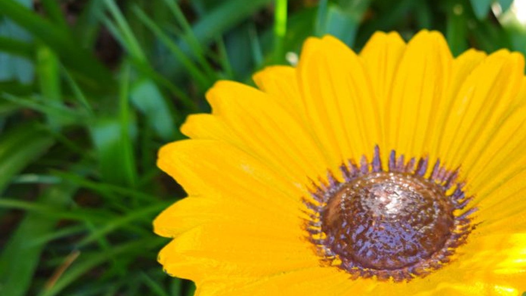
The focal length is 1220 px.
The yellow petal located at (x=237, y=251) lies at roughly 35.5 cm from the camera.
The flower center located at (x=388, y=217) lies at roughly 37.8 cm from the camera.
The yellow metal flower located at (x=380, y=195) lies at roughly 38.0 cm from the camera.
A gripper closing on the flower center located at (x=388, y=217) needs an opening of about 5.3 cm.
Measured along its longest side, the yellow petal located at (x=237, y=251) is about 4.4 cm.
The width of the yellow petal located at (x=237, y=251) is 1.7 cm.
